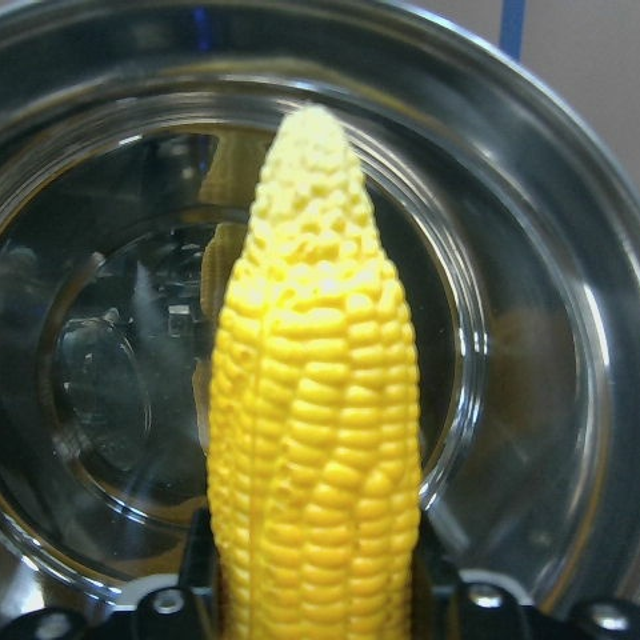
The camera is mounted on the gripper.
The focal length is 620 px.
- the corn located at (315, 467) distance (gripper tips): 5.4 cm.
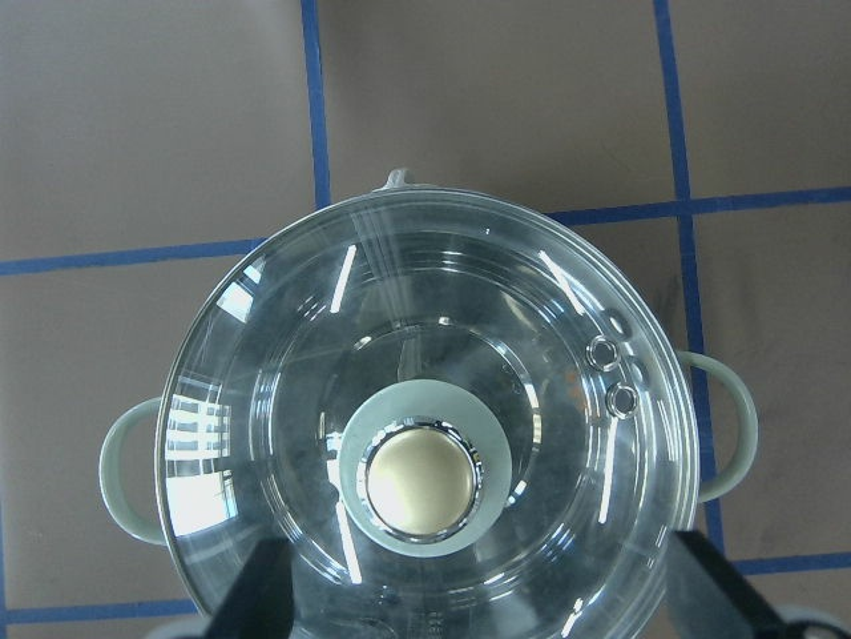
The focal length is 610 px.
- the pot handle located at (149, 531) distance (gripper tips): 20.3 cm.
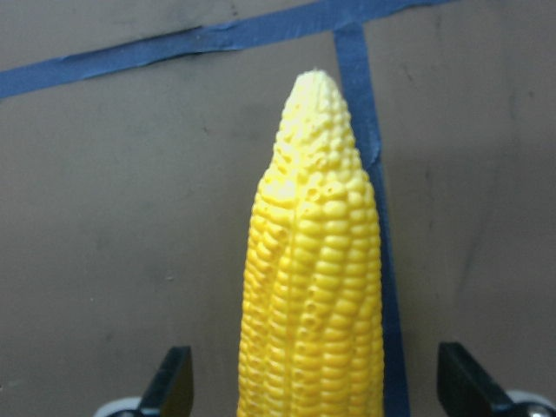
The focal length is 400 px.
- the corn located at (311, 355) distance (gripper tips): 4.6 cm.
